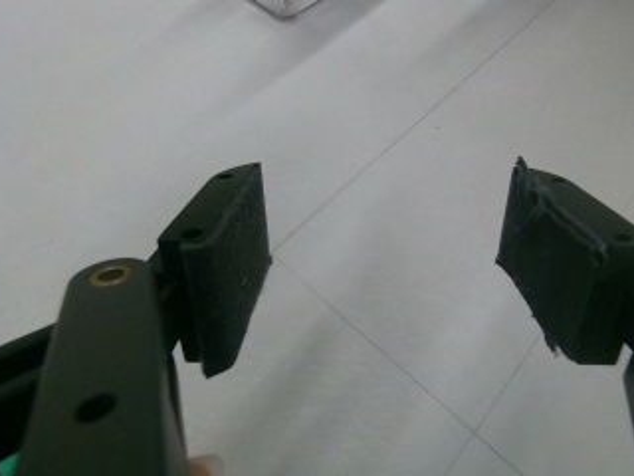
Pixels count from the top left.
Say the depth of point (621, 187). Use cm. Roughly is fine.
17

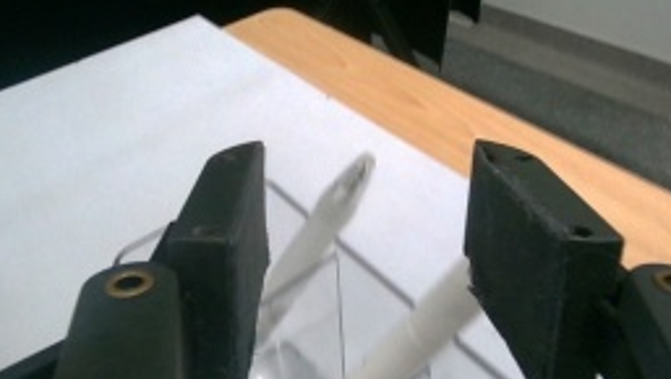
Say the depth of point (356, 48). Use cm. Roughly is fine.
52

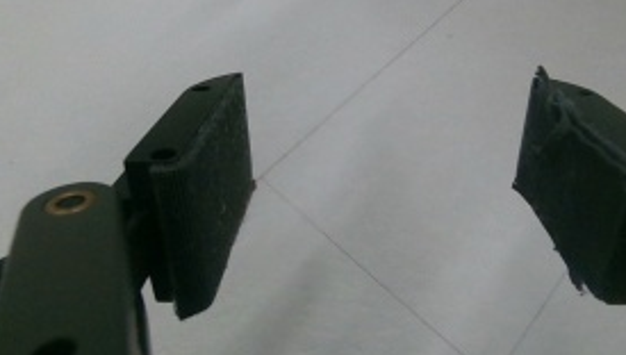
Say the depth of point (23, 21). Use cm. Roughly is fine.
20

